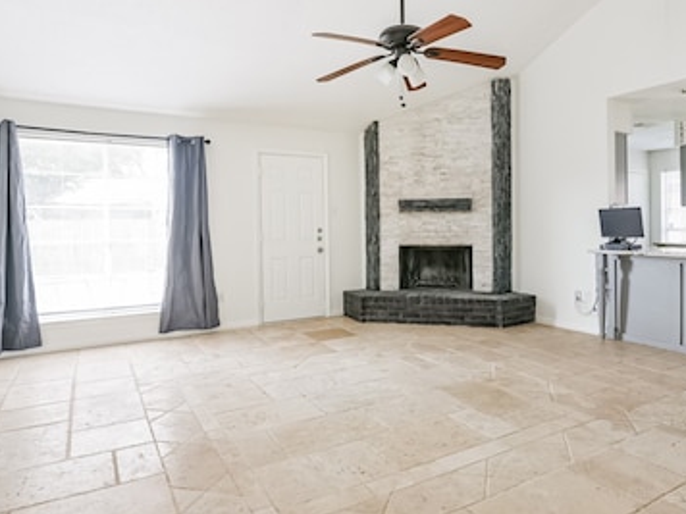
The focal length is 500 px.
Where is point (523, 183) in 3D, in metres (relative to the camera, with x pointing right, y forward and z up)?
(2.16, 5.75, 0.88)

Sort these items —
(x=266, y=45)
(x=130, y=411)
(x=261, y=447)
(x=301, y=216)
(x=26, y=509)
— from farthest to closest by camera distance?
(x=301, y=216) > (x=266, y=45) > (x=130, y=411) > (x=261, y=447) > (x=26, y=509)

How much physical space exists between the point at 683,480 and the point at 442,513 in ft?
3.78

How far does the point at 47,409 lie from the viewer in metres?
3.67

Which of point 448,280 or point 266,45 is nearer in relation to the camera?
point 266,45

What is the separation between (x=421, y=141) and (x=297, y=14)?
8.74ft

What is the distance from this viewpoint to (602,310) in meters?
4.90

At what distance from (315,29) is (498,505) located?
3.73 meters

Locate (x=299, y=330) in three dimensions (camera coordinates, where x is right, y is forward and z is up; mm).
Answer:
(-456, 5865, -807)

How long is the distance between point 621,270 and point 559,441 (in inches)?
109

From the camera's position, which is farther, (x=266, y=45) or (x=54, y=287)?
(x=54, y=287)

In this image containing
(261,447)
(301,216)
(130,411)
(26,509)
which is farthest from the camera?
(301,216)

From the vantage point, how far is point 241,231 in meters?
6.08

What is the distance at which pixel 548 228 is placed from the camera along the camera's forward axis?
5.47 meters

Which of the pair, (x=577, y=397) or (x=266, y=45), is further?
(x=266, y=45)

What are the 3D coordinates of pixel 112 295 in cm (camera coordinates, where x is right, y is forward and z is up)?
(-240, 564, -38)

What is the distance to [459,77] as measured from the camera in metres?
5.55

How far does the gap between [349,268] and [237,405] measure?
3461mm

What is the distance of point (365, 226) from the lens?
22.0ft

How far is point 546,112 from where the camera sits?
537 centimetres

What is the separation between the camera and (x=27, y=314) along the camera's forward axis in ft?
16.6

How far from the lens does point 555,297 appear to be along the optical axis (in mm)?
5494

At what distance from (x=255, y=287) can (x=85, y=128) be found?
2466mm
